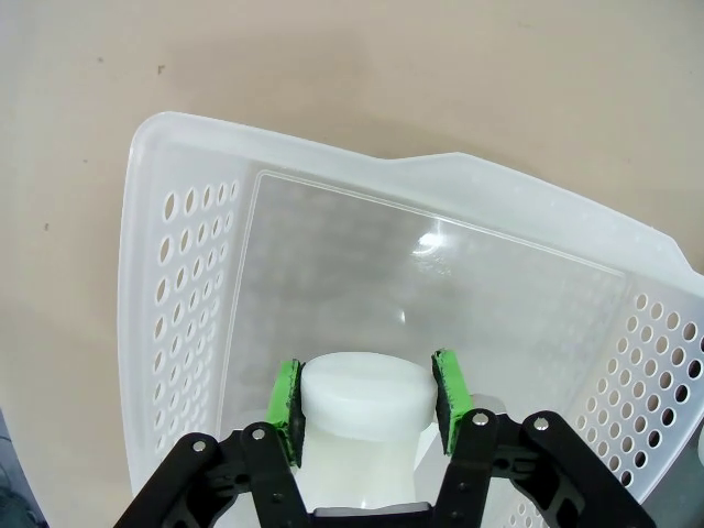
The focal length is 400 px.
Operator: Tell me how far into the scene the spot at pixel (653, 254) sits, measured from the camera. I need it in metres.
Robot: 0.09 metres.
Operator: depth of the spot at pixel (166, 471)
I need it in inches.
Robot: 3 inches.
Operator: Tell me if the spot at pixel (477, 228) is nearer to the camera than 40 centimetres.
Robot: Yes.
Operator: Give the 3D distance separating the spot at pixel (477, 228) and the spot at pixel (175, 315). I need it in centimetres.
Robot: 12 centimetres.
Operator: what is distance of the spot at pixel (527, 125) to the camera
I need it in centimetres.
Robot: 15 centimetres.
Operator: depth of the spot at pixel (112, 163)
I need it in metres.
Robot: 0.15 metres.
